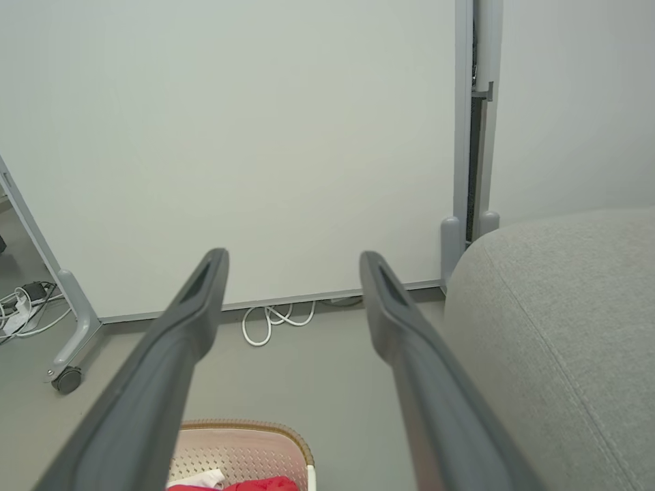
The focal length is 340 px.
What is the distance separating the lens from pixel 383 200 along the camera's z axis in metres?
0.73

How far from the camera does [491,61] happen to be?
612 mm

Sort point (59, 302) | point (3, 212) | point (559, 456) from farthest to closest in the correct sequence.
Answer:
1. point (3, 212)
2. point (59, 302)
3. point (559, 456)

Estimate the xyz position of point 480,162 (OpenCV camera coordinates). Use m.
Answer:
(0.309, -0.169, 0.700)

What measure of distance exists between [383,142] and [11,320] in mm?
1328

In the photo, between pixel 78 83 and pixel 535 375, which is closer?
pixel 535 375

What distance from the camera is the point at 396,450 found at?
1.866 ft

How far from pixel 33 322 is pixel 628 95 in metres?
1.72

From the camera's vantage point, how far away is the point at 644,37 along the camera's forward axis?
0.59 meters

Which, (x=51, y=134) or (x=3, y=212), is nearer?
(x=51, y=134)

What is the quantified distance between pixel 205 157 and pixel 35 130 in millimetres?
371

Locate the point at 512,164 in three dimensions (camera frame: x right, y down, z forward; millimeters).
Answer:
(374, -164, 702)

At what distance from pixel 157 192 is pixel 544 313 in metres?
0.72

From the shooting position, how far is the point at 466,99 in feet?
2.10

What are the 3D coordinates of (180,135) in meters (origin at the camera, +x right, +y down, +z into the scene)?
(-0.300, -0.226, 0.656)

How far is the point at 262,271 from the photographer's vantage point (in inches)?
31.93

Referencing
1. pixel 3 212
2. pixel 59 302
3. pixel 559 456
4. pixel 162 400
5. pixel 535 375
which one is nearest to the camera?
pixel 162 400

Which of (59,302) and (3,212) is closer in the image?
(59,302)

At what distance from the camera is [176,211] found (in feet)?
2.40

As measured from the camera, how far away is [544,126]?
666mm

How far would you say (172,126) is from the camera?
2.122 feet

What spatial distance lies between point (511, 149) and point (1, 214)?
3.53 metres

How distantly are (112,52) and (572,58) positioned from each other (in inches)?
33.01
